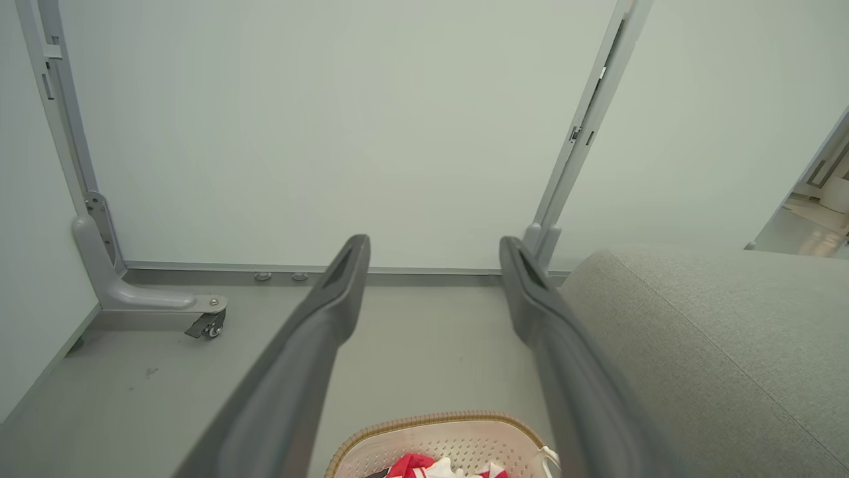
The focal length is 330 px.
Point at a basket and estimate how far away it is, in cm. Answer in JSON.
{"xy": [457, 441], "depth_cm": 45.6}
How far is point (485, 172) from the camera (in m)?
0.743
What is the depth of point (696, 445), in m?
0.388
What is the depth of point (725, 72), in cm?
74.6
